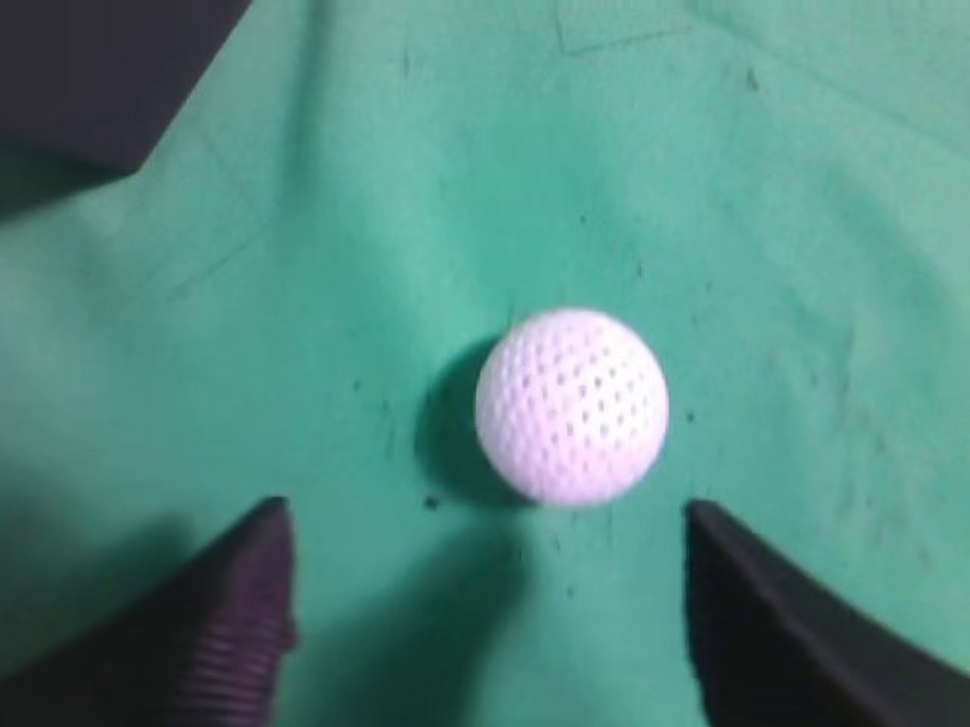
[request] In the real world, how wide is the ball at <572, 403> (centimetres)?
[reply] 4.1 cm
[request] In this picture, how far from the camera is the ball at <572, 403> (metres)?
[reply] 0.143 m
